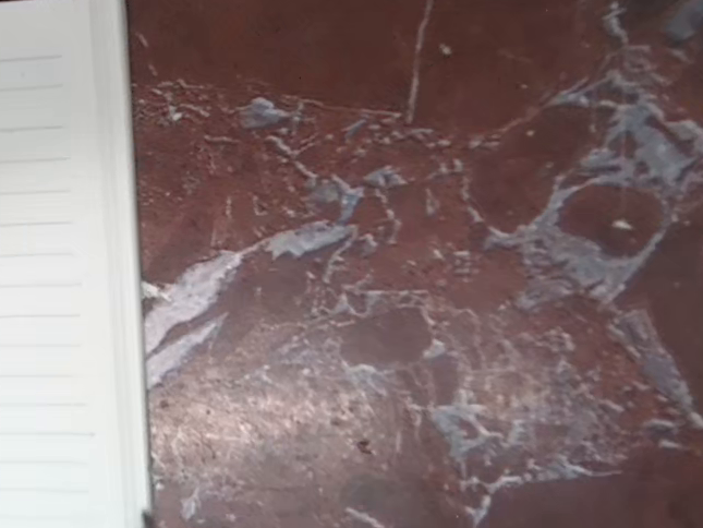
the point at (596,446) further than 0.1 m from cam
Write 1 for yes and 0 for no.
1
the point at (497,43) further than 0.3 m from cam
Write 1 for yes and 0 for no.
0
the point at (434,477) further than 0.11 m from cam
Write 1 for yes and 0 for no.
1
